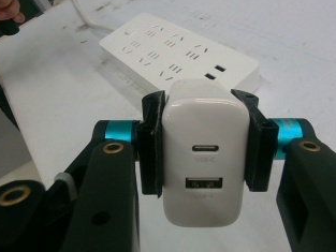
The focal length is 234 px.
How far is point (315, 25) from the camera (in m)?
0.281
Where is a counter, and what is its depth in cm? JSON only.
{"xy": [326, 59], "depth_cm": 24.4}
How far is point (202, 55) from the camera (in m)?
0.254
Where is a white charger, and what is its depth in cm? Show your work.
Location: (204, 158)
Endpoints: (164, 151), (245, 154)
Apparent size = sqrt((245 - 164)^2 + (154 - 151)^2) = 81 px
True size ≈ 3.2 cm
Distance = focal length * true size / apparent size = 234 * 3.2 / 81 = 9.2 cm
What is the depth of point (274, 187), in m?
0.182
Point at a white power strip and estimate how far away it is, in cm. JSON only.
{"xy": [177, 51], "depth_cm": 26.9}
